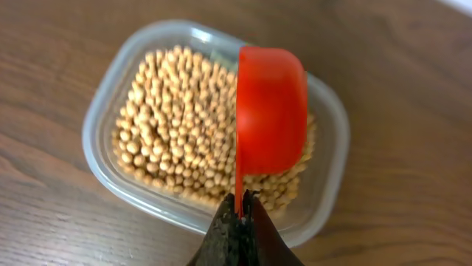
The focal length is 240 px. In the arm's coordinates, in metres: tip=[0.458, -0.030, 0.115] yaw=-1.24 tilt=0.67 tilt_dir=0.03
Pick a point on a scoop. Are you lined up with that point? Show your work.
Scoop: pixel (271, 94)
Where the gripper would land if lowered vertically: (233, 219)
Offset right in the image ≈ 0.012 m
Offset up in the image ≈ 0.049 m
Image right, in the arm's axes = (cos(yaw), sin(yaw)) = (cos(-1.24), sin(-1.24)) = (0.325, -0.946)
Image up, in the arm's axes = (-sin(yaw), cos(yaw)) = (0.946, 0.325)
Move = offset right · image right + offset up · image up = 0.012 · (0.325, -0.946) + 0.049 · (0.946, 0.325) = (0.050, 0.005) m
Target = tip + move = (0.458, -0.030) + (0.050, 0.005) = (0.508, -0.025) m
Distance to move = √(0.050² + 0.005²) = 0.050 m
Lined up (within 0.02 m)? 0.050 ≥ 0.02, so no
